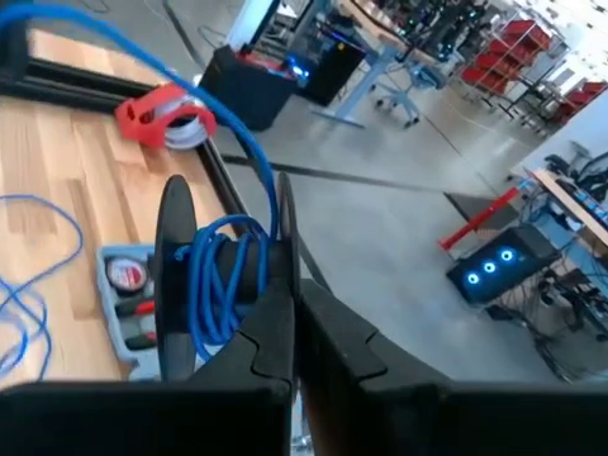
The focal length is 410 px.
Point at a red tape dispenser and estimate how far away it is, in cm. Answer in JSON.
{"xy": [161, 119], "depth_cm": 57.1}
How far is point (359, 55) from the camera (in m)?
3.28
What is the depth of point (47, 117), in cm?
53.2
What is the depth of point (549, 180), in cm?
238.8
